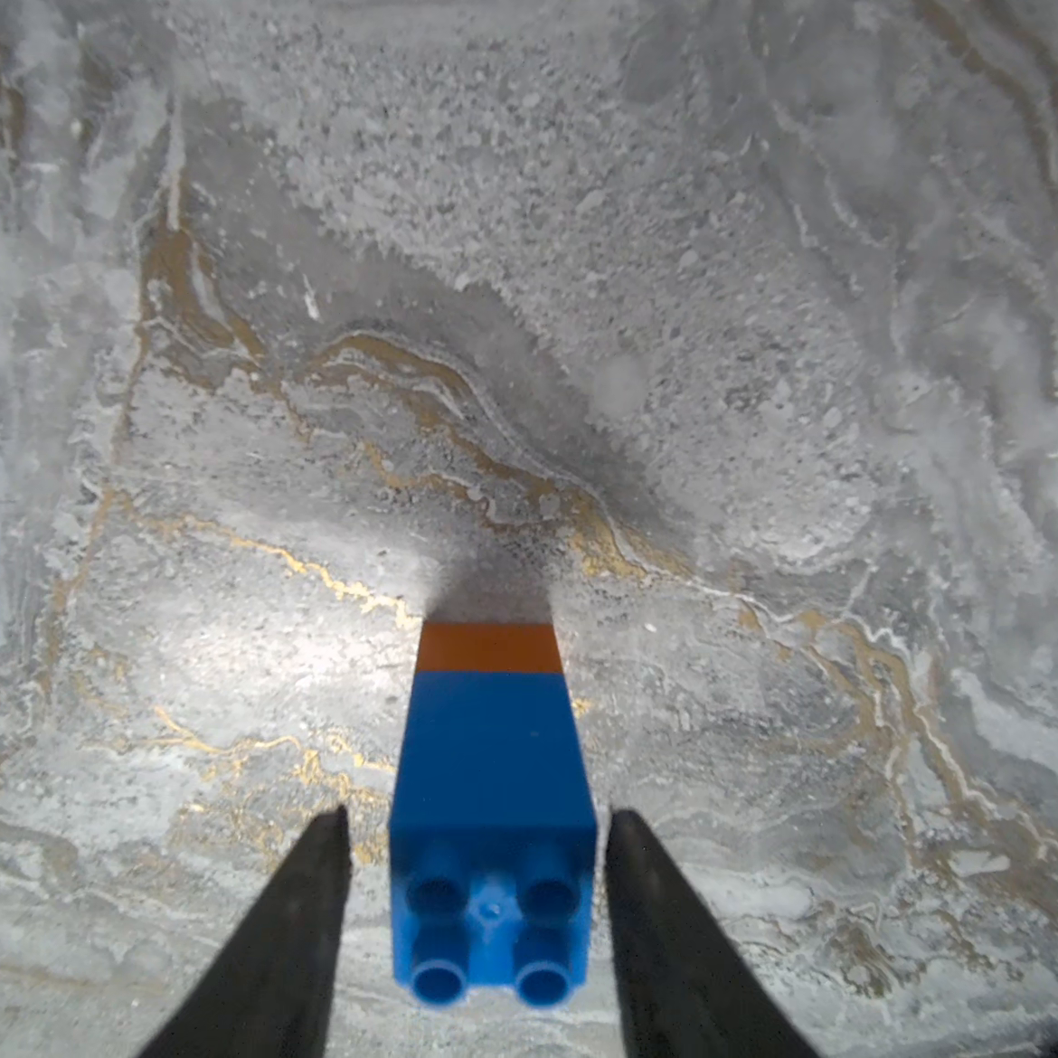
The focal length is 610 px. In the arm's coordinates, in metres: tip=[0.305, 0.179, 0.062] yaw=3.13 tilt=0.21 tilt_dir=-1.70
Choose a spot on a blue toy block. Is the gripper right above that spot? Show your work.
Blue toy block: at (492, 826)
Spot straight below the gripper: (485, 851)
Error right in the picture ≈ 0.001 m
Error up in the picture ≈ 0.007 m
Picture right, in the arm's axes = (cos(yaw), sin(yaw)) = (cos(3.13), sin(3.13)) = (-1.000, 0.012)
Picture up, in the arm's axes = (-sin(yaw), cos(yaw)) = (-0.012, -1.000)
Move = error right · picture right + error up · picture up = 0.001 · (-1.000, 0.012) + 0.007 · (-0.012, -1.000) = (-0.001, -0.007) m
Goal = tip + move = (0.305, 0.179) + (-0.001, -0.007) = (0.304, 0.172) m
Distance to move = √((-0.001)² + (-0.007)²) = 0.007 m
Lined up (within 0.02 m)? 0.007 < 0.02, so yes
